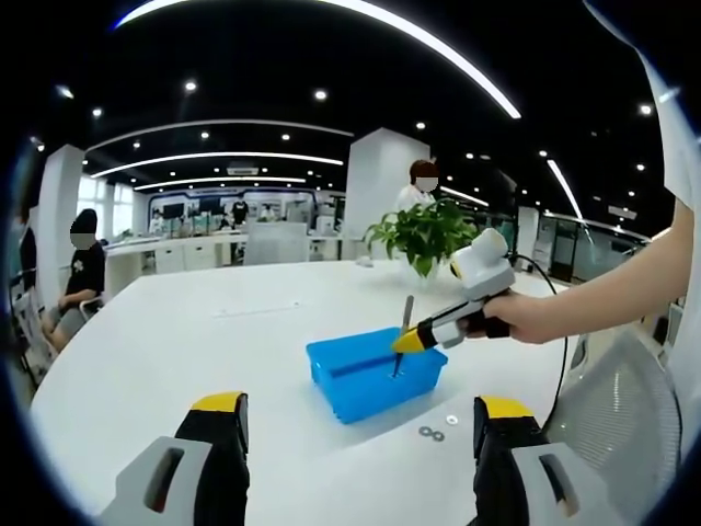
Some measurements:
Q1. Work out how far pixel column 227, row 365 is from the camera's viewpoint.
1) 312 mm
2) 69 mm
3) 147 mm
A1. 1)

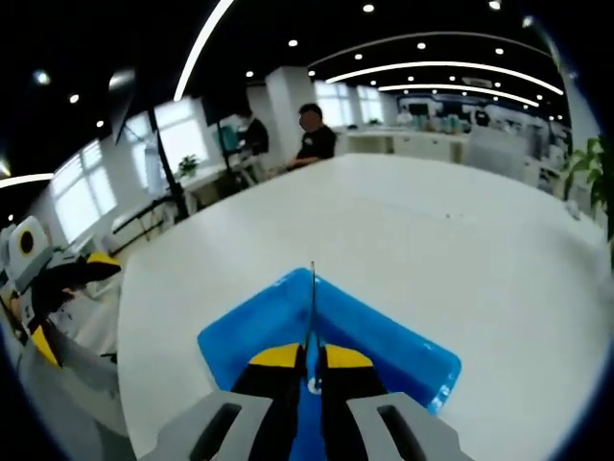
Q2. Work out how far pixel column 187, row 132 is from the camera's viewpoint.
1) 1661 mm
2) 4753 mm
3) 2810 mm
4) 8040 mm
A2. 3)

